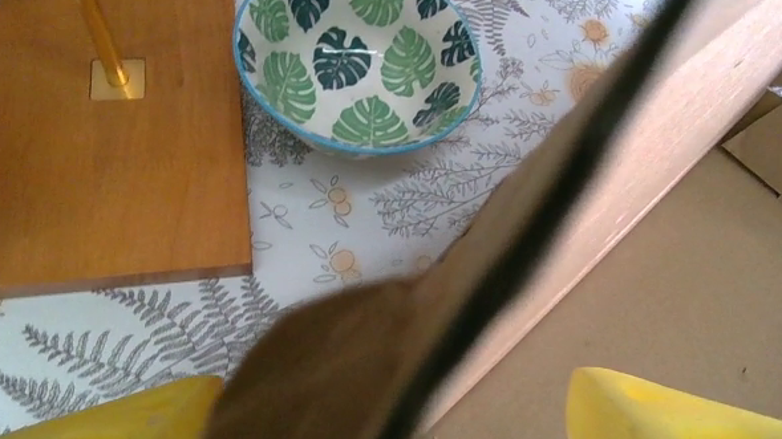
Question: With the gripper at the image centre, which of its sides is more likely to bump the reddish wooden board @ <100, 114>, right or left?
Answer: Left

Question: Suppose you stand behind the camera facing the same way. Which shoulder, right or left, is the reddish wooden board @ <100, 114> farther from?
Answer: Right

